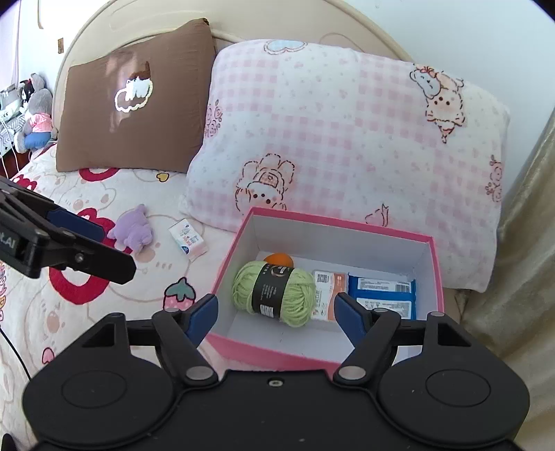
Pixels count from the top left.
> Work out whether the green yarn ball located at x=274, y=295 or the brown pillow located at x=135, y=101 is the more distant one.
The brown pillow
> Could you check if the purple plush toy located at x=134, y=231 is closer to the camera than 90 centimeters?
Yep
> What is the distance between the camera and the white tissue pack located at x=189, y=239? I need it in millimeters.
Roughly 457 millimeters
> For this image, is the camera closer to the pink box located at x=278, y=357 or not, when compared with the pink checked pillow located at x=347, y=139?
Yep
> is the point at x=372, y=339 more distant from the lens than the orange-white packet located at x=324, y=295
Nope
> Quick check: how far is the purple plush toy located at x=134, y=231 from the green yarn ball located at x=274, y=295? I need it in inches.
Roughly 12.5 inches
